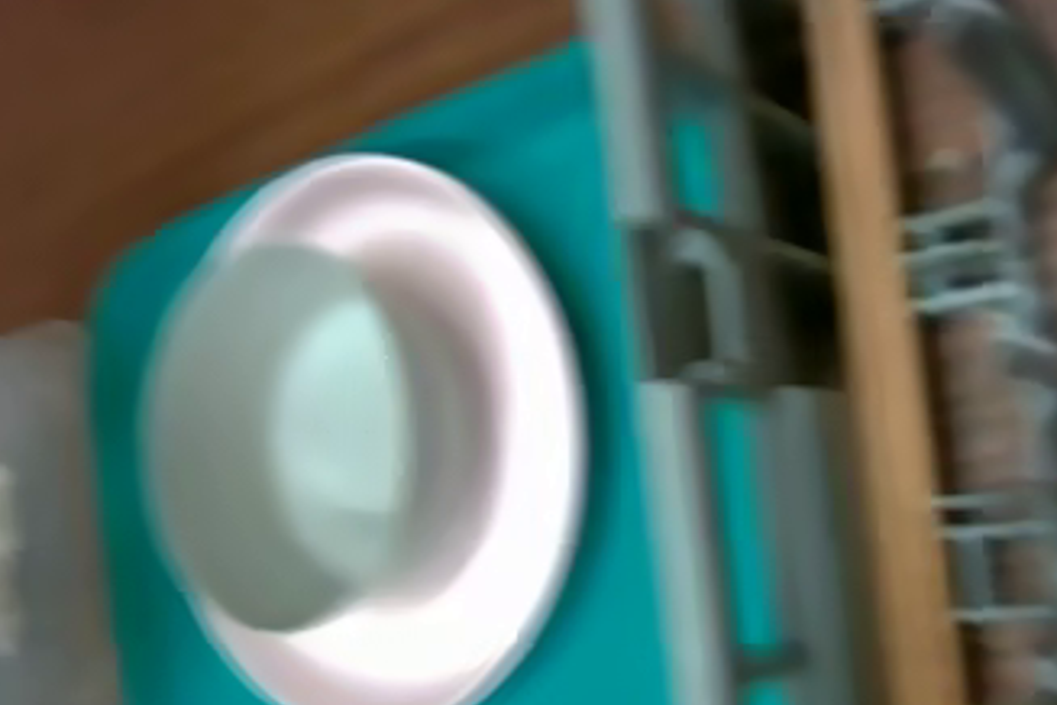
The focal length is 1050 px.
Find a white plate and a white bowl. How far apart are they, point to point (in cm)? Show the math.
White plate: pixel (379, 674), depth ≈ 35.4 cm
White bowl: pixel (315, 434), depth ≈ 37.8 cm
Difference across the image ≈ 8.7 cm
Depth difference = 37.8 − 35.4 = 2.4 cm
Distance = √(difference across the image² + depth difference²) = √(8.7² + 2.4²) = 9.0 cm
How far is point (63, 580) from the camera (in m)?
0.478
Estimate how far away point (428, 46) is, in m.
0.350
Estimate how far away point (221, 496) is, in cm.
36.4
